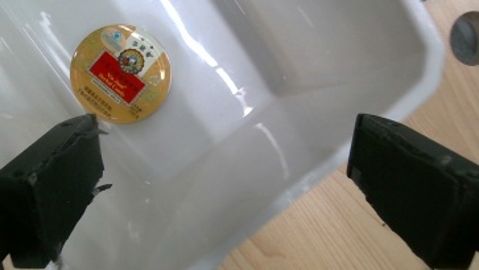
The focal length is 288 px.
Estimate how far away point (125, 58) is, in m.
0.206
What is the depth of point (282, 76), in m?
0.236
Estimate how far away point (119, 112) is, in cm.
20.8
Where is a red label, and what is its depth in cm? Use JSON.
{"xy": [120, 75], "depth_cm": 20.6}
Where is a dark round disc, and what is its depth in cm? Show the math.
Position in the image: (466, 36)
Opposite edges: (465, 12), (465, 63)
Size in the image = 63 - 12 = 51 px
Real size ≈ 4.6 cm
Depth = focal length × real size / size in the image = 288 × 4.6 / 51 = 26.0 cm
